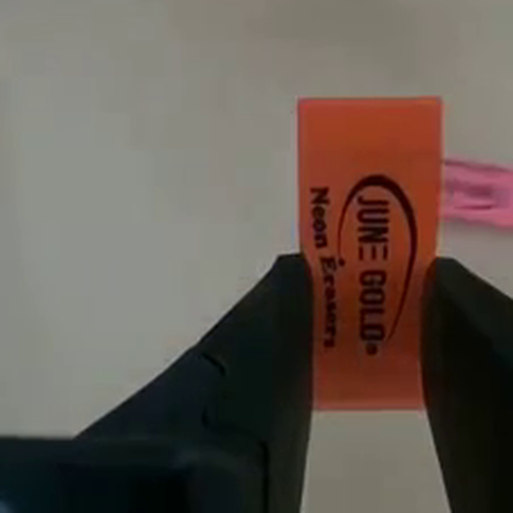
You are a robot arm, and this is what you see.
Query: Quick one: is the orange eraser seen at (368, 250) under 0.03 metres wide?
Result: yes
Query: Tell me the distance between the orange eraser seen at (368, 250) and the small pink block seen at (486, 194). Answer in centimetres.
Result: approx. 13.5 centimetres
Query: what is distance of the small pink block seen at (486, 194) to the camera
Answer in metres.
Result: approx. 0.226 metres
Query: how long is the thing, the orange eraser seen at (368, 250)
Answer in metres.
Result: approx. 0.046 metres
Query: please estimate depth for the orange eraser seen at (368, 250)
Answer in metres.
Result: approx. 0.102 metres
